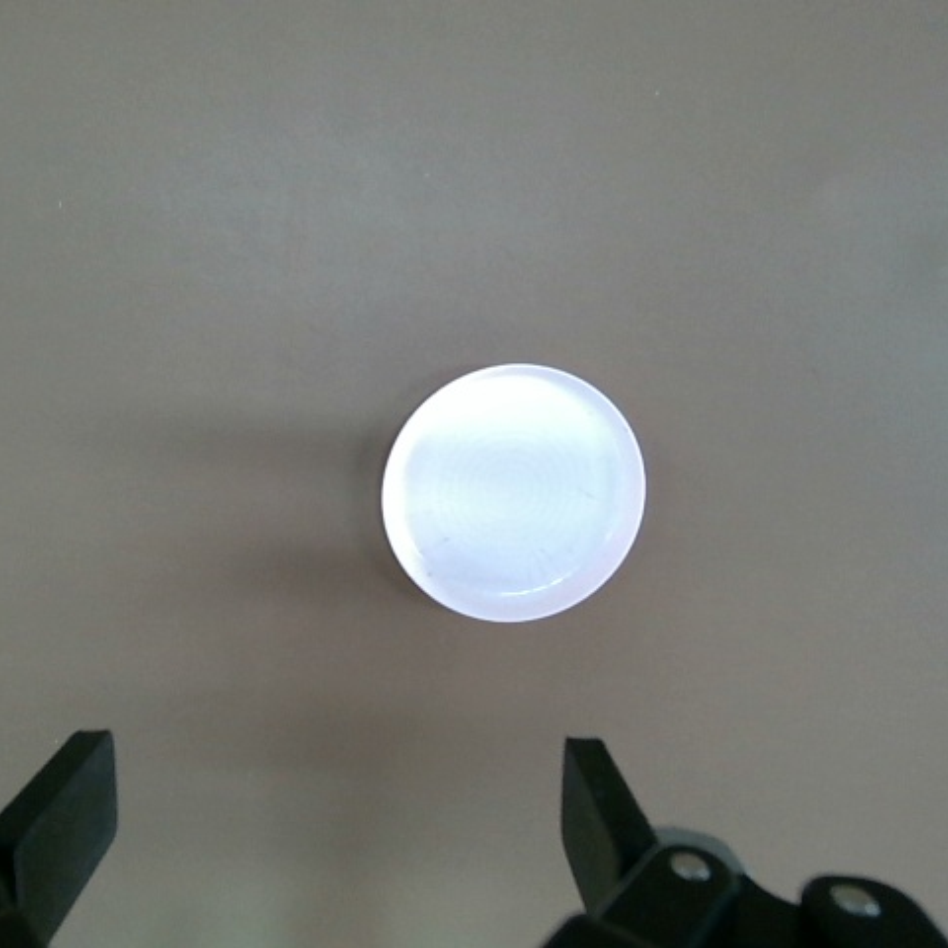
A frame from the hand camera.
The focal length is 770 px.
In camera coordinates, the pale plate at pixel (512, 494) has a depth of 549 millimetres.
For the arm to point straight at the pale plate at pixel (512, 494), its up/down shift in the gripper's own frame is 3 millimetres up.
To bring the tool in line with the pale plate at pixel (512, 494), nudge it right.
